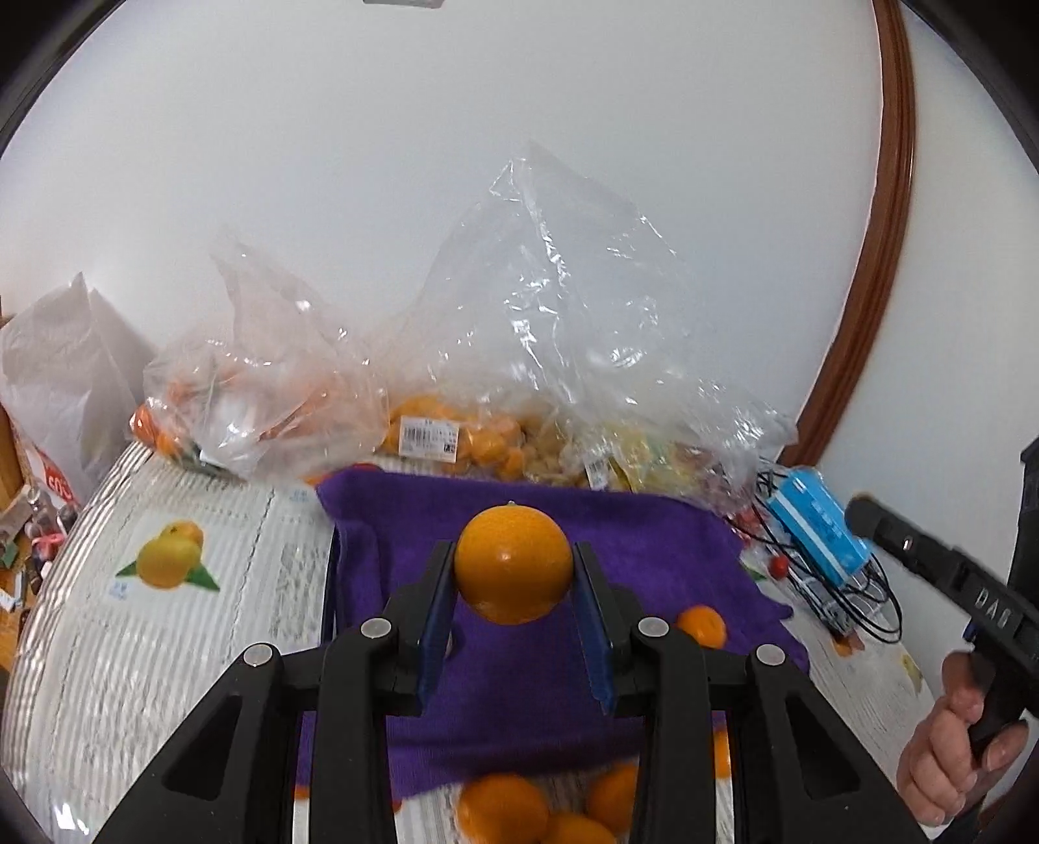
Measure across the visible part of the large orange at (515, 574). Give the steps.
True size ~ 3.4 cm
Endpoints: (499, 505), (526, 622)
Size in pixels = sqrt((526 - 499)**2 + (622 - 505)**2) = 120 px
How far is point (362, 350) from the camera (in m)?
0.237
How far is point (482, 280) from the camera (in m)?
0.227
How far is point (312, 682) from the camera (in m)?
0.064
